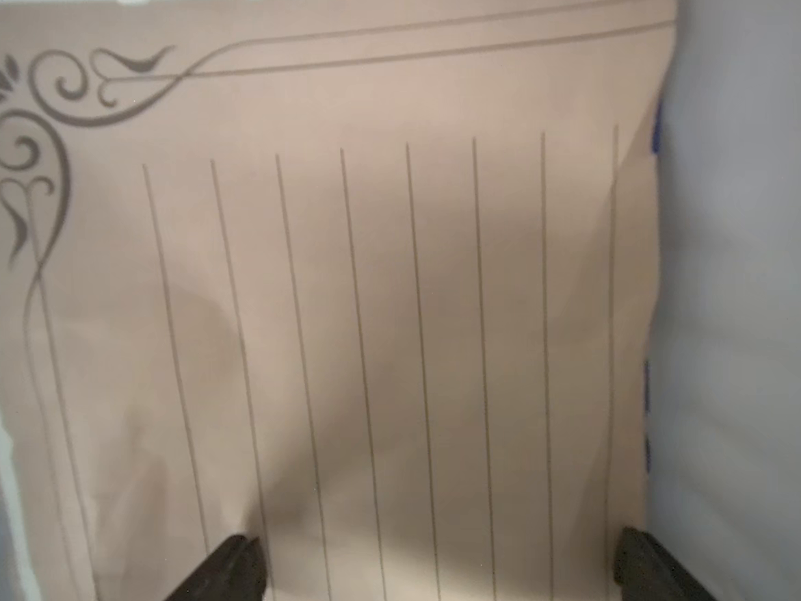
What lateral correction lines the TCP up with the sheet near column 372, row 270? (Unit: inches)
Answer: 0.6 inches to the left.
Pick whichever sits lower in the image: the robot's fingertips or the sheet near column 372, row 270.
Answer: The robot's fingertips.
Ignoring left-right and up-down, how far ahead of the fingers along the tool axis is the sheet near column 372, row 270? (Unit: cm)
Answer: 1.9 centimeters.
